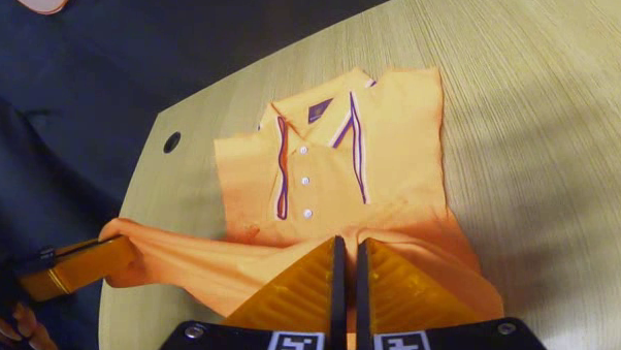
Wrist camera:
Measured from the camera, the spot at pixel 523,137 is 0.25 m away.
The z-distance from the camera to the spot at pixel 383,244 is 0.15 m.
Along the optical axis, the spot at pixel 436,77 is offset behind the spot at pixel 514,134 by 0.07 m.
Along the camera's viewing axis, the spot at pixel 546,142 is 0.23 m out.
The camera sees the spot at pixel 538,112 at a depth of 0.25 m.
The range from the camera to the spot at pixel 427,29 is 0.39 m.
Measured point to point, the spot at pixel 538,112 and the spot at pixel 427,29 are 0.22 m apart.
